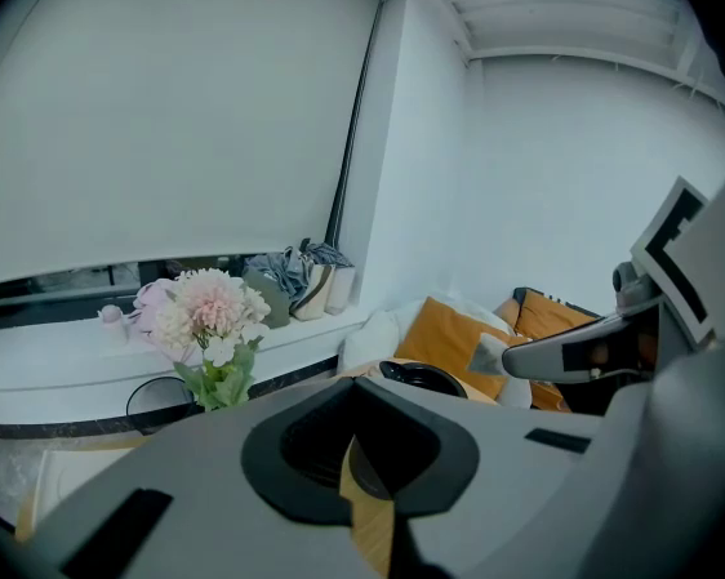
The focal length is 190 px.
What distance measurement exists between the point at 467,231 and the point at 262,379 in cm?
173.2

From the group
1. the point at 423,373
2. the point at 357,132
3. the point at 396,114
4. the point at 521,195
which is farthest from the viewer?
the point at 521,195

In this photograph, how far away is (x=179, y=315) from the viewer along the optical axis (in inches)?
5.08

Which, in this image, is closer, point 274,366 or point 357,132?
point 274,366

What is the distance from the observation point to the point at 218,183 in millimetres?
581

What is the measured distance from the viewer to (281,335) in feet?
2.43

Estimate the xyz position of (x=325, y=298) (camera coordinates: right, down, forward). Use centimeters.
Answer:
(-16.4, 4.1, 85.9)

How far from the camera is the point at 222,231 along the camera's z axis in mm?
663

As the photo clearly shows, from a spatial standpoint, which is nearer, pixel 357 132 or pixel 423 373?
pixel 423 373

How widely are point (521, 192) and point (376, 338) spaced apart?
4.894ft

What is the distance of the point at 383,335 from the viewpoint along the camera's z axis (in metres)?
1.04

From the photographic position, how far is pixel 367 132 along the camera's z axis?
2.769 ft

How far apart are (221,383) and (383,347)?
898 mm

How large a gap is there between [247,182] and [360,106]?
2.518 ft

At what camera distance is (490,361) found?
0.16 m

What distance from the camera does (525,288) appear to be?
3.895ft

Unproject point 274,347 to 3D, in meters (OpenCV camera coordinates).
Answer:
(-0.360, 0.240, 0.738)

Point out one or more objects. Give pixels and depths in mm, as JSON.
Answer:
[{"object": "teapot", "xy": [425, 375], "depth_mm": 231}]
